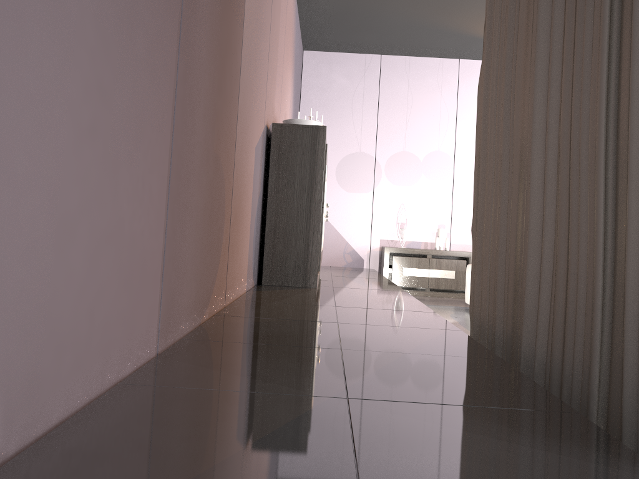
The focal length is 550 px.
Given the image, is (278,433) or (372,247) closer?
(278,433)

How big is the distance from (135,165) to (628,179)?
1152 millimetres

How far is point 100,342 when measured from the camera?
1108mm

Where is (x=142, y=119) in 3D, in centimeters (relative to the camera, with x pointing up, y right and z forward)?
(21, -41, 128)

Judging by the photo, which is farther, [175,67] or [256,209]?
[256,209]

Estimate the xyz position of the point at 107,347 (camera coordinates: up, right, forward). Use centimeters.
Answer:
(-28, -44, 115)

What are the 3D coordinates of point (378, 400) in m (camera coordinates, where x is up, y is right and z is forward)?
(-0.41, 0.13, 1.19)

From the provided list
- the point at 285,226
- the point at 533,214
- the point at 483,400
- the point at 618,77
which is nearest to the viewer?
the point at 483,400

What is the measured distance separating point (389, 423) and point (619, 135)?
934 mm

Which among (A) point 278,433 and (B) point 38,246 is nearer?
(B) point 38,246

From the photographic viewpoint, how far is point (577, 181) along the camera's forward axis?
163 cm

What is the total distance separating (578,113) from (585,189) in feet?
0.78

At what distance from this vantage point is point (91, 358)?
3.51ft

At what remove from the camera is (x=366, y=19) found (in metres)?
5.96

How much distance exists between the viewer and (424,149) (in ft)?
23.0

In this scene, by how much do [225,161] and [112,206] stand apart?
3.95 feet

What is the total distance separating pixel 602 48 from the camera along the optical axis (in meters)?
1.48

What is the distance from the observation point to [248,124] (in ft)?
9.47

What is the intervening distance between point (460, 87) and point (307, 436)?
21.8 ft

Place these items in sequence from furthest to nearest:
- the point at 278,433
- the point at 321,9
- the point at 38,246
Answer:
the point at 321,9
the point at 278,433
the point at 38,246

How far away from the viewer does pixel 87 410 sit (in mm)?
1019

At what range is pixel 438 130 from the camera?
277 inches

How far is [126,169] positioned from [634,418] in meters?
1.28
